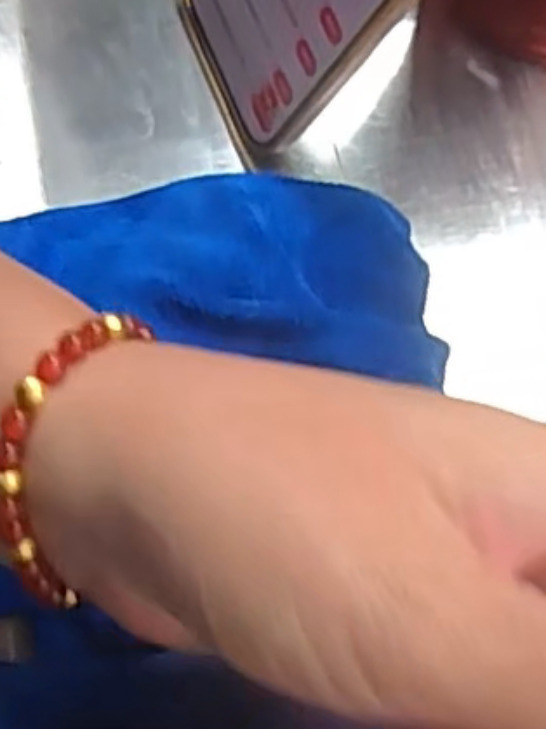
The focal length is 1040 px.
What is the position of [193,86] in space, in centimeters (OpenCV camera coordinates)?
(-2.7, -9.4, 34.1)

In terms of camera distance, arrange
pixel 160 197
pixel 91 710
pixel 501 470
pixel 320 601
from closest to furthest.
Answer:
pixel 320 601 → pixel 501 470 → pixel 91 710 → pixel 160 197

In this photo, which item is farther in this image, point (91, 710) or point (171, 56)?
point (171, 56)

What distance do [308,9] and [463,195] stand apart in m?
0.080

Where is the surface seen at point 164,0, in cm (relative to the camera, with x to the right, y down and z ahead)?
(-3.8, -12.8, 35.0)

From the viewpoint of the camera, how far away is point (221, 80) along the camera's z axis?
13.16 inches

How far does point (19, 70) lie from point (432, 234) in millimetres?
148

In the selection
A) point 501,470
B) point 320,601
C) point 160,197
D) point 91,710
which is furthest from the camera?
point 160,197

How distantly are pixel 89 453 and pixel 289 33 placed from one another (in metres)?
0.170

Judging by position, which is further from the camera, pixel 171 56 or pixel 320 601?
pixel 171 56

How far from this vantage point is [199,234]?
0.300 metres

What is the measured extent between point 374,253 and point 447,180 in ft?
0.167

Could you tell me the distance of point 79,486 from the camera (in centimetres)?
18.4

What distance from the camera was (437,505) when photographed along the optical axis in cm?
17.0

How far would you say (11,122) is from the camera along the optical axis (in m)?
0.330

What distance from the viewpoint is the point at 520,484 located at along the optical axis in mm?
184

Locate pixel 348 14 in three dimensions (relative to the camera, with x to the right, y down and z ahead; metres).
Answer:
(0.021, -0.099, 0.286)

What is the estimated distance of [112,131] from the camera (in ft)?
1.095

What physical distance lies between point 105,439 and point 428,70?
219mm

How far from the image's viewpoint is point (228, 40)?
1.074ft

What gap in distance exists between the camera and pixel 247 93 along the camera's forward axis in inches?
12.74

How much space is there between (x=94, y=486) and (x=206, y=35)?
8.03 inches
